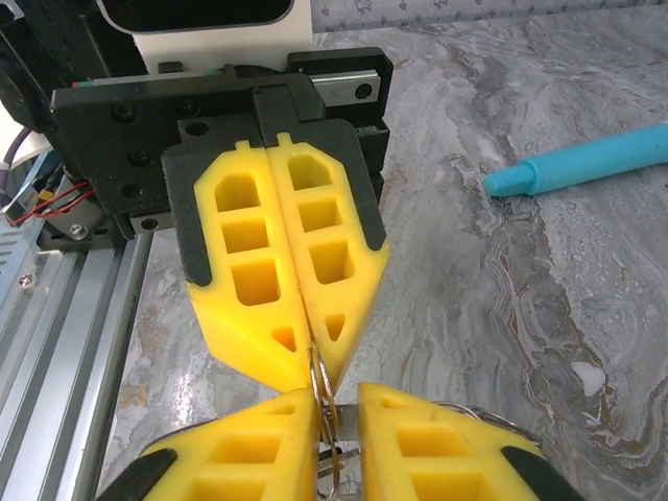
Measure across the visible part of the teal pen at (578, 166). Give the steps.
True size ≈ 3.1 cm
Edges: (573, 146), (583, 181)
Size in the image = √((583 − 573)² + (181 − 146)²) = 36 px
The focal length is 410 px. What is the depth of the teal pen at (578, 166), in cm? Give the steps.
Depth = focal length × true size / size in the image = 410 × 3.1 / 36 = 35.3 cm
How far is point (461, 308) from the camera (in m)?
0.283
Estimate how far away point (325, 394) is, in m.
0.091
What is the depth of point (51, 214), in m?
0.332
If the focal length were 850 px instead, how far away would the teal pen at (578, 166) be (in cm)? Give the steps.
Depth = focal length × true size / size in the image = 850 × 3.1 / 36 = 73.2 cm
